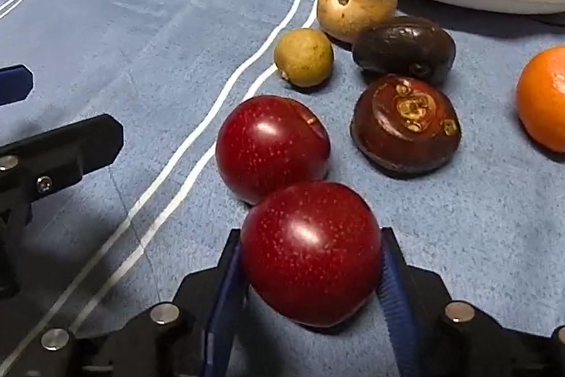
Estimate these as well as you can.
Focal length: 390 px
Question: Actual length of the dark avocado-like fruit seen at (412, 47), please. Report lengths in cm. Round it.
Answer: 4 cm.

